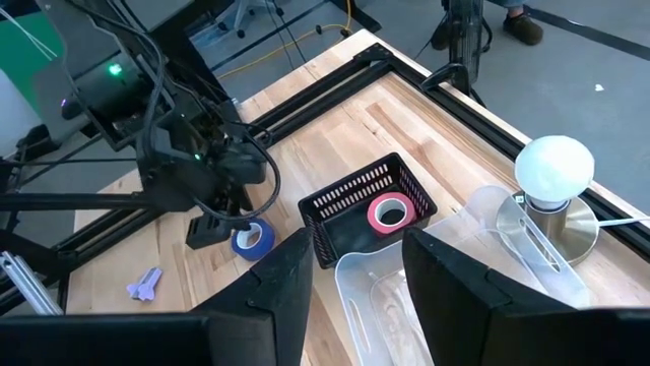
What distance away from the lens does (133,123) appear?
1.094 feet

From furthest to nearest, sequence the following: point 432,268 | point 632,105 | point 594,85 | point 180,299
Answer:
1. point 594,85
2. point 632,105
3. point 180,299
4. point 432,268

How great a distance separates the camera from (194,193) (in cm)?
33.9

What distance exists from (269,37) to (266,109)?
2208 mm

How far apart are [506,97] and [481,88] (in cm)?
13.0

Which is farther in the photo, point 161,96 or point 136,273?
point 136,273

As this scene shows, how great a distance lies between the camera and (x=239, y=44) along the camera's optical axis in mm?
2744

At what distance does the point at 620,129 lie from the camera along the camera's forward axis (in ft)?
4.273

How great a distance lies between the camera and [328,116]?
0.627 m

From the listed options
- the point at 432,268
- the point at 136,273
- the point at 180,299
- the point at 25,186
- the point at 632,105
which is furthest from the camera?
the point at 25,186

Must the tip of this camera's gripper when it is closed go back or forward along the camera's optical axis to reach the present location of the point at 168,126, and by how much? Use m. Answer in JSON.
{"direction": "forward", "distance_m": 0.231}

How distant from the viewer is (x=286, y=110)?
66.0 centimetres

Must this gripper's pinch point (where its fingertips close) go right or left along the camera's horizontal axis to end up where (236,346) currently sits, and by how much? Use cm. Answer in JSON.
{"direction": "left", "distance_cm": 2.3}

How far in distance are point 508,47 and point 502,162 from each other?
1650 mm

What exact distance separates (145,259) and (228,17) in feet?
9.994

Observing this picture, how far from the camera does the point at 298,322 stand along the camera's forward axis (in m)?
0.079

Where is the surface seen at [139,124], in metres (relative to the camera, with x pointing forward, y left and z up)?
(0.333, 0.196, 0.058)

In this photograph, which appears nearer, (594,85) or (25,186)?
(594,85)

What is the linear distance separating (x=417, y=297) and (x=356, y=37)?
2.461ft

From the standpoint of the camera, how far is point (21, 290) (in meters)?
0.535

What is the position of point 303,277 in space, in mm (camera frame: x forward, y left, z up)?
(84, 7, -24)

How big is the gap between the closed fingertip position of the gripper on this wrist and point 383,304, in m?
0.320

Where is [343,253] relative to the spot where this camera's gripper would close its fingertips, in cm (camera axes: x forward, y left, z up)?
(33.8, -0.5, -7.8)

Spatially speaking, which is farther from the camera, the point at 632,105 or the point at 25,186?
the point at 25,186

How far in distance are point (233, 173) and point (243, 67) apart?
91.38 inches

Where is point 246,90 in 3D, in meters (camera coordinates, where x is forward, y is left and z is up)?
(2.305, 0.602, 0.635)

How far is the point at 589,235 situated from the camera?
0.346 m
